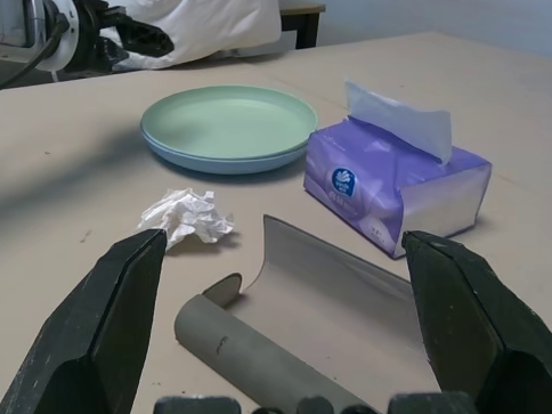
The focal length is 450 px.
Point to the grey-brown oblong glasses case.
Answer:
[316, 327]

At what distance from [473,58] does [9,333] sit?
0.950 meters

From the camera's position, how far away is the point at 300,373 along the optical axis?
21.8 centimetres

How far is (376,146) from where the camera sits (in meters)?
0.365

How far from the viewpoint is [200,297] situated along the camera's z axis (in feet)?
0.826

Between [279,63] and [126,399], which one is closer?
[126,399]

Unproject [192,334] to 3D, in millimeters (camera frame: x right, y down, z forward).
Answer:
(-46, 70, 239)

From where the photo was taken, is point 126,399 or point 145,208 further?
point 145,208

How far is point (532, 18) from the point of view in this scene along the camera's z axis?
1223mm

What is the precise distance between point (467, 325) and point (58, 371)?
0.075 meters

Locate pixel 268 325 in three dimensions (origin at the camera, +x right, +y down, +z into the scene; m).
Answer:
(-0.005, 0.071, 0.269)

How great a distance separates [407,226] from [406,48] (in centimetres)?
75.4

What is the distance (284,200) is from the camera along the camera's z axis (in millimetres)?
399

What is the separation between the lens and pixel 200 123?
1.667 ft

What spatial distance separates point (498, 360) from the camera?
7.9 centimetres

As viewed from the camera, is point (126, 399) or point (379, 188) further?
point (379, 188)

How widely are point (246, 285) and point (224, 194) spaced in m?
0.120

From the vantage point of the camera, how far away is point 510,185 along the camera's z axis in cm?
45.9
